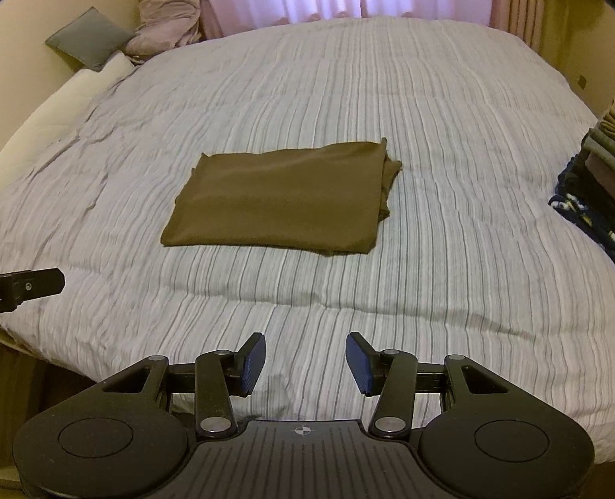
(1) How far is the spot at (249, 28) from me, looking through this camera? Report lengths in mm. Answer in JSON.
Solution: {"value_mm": 1559}
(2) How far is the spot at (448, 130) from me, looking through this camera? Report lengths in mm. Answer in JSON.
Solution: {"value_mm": 541}
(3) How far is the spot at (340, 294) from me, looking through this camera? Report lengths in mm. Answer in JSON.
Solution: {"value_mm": 382}
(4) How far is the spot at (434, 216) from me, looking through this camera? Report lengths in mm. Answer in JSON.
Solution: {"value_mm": 426}
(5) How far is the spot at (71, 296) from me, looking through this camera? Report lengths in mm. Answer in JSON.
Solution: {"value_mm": 461}
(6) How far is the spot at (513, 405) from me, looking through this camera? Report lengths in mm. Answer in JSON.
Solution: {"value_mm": 55}
